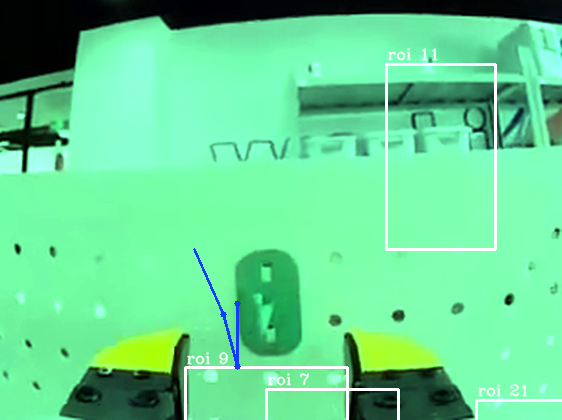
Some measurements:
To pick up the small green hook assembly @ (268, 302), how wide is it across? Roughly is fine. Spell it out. one inch
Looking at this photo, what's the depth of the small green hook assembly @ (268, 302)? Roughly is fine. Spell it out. six inches
